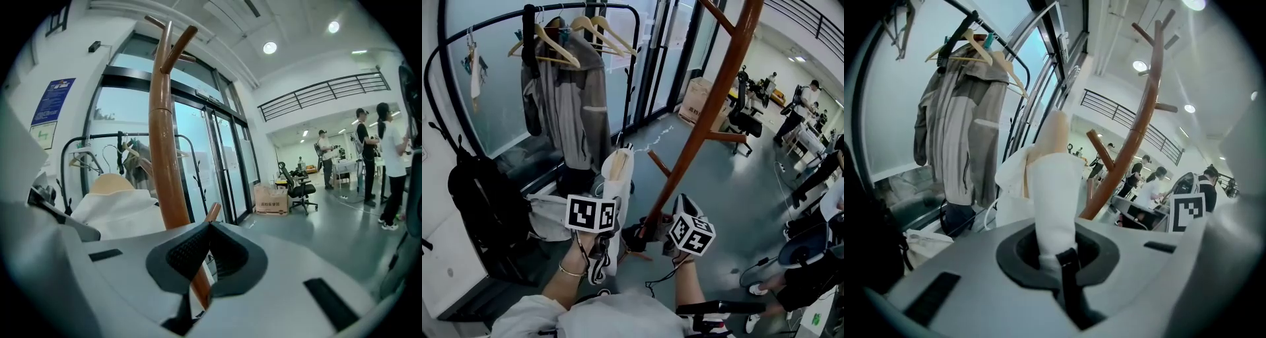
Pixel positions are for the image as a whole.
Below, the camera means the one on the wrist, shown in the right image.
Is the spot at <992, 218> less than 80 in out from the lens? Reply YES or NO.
YES
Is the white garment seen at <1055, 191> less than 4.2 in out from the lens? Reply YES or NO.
YES
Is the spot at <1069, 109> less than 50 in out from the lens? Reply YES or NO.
NO
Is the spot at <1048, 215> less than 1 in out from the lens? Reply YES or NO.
NO
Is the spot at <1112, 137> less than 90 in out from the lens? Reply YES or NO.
NO
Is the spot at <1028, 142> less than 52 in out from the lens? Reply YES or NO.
NO
